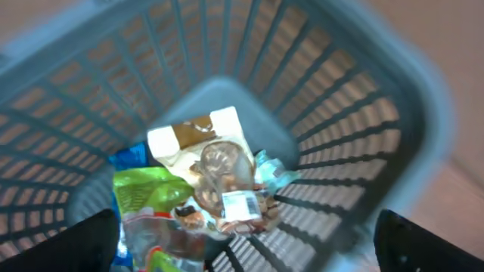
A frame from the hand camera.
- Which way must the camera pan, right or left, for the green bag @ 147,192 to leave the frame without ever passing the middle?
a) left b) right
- b
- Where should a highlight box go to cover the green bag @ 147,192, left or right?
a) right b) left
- b
